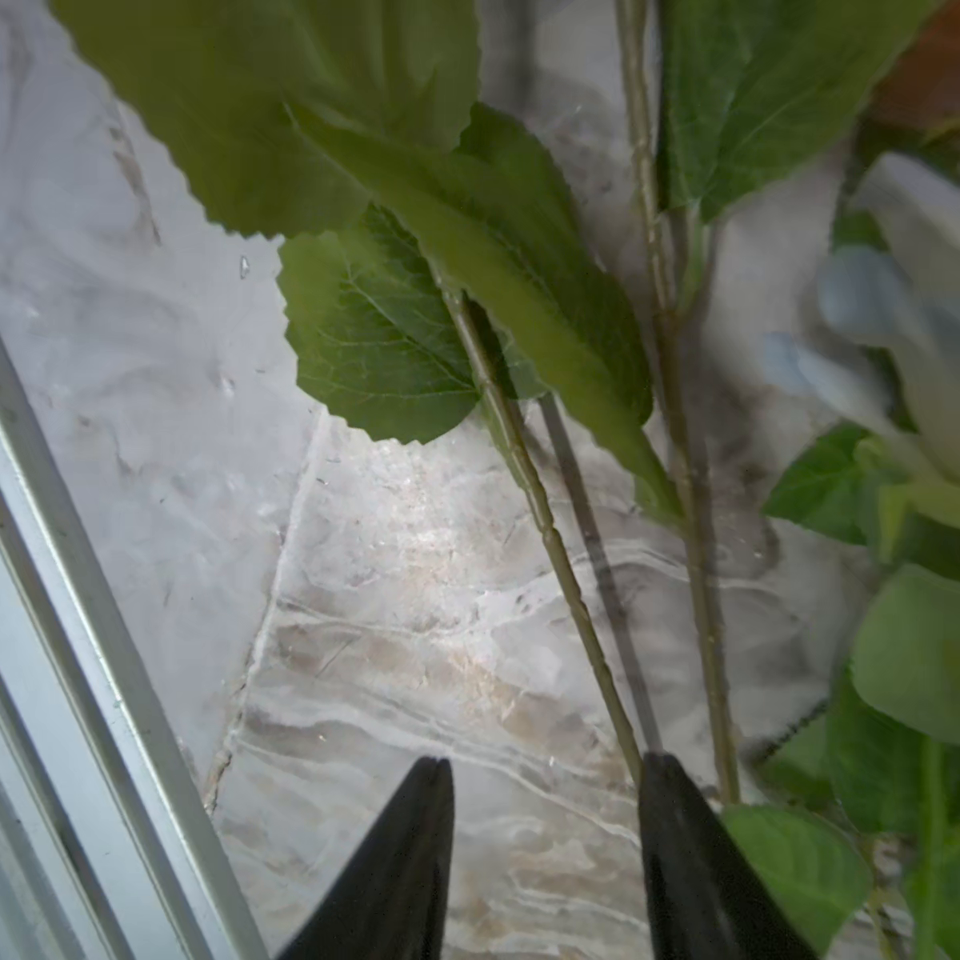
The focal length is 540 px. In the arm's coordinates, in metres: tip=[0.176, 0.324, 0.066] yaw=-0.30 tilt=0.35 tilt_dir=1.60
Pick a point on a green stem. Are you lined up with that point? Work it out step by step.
Green stem: pixel (566, 581)
Where the gripper would land: (575, 642)
Gap right in the picture ≈ -0.002 m
Gap up in the picture ≈ 0.017 m
Picture right, in the arm's axes = (cos(yaw), sin(yaw)) = (cos(-0.30), sin(-0.30)) = (0.955, -0.296)
Picture up, in the arm's axes = (-sin(yaw), cos(yaw)) = (0.296, 0.955)
Move = gap right × picture right + gap up × picture up = -0.002 × (0.955, -0.296) + 0.017 × (0.296, 0.955) = (0.003, 0.017) m
Target = tip + move = (0.176, 0.324) + (0.003, 0.017) = (0.179, 0.341) m
Distance to move = √(0.003² + 0.017²) = 0.017 m
Lined up (within 0.02 m)? 0.017 < 0.02, so yes
